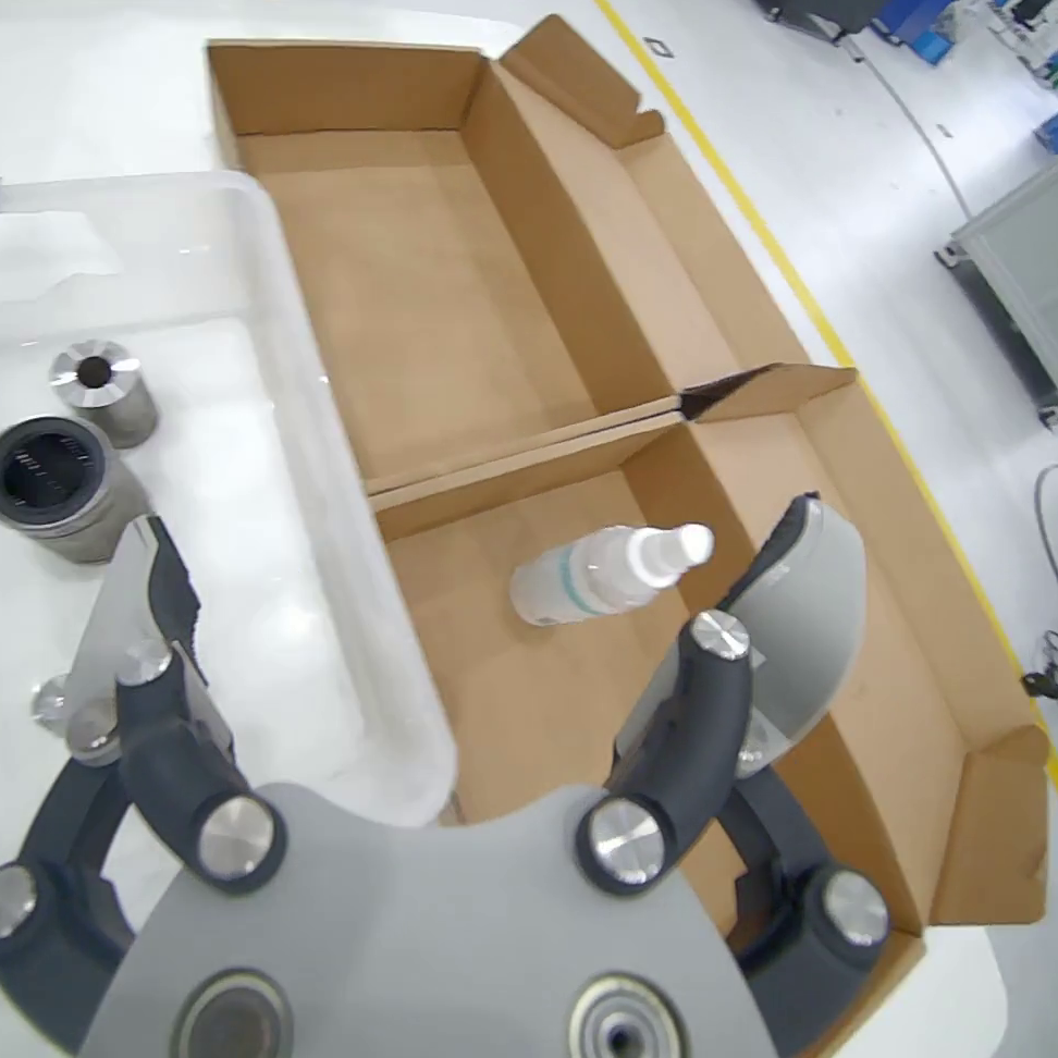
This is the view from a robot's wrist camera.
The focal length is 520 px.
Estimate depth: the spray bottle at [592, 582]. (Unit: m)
0.236 m

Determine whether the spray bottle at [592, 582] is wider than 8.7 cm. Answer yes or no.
no

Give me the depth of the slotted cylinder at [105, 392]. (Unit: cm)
24.4 cm

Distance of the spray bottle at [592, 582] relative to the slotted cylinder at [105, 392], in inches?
9.6 in

